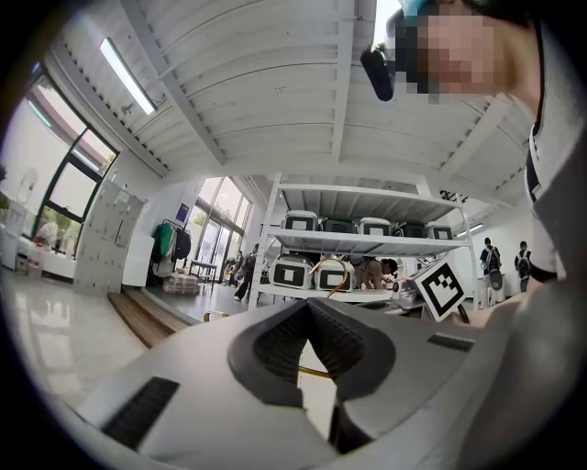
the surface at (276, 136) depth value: 1.6 metres
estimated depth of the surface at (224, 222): 4.4 metres
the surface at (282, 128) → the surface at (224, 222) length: 3.9 metres
